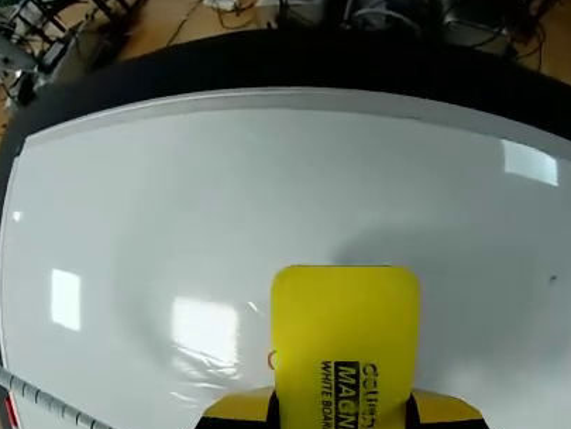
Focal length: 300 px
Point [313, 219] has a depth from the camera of 15.5 cm.
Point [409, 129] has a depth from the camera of 15.4 cm.
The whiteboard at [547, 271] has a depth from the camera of 12.0 cm.
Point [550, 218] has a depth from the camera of 12.6 cm.
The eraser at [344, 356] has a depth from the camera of 8.0 cm.
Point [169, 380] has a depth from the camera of 15.5 cm.
